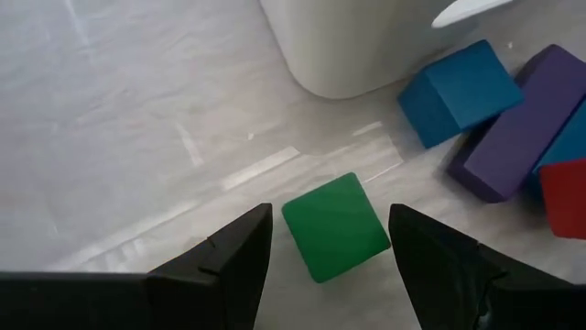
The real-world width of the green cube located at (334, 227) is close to 3.0 cm.
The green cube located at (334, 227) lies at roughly 10.5 cm from the camera.
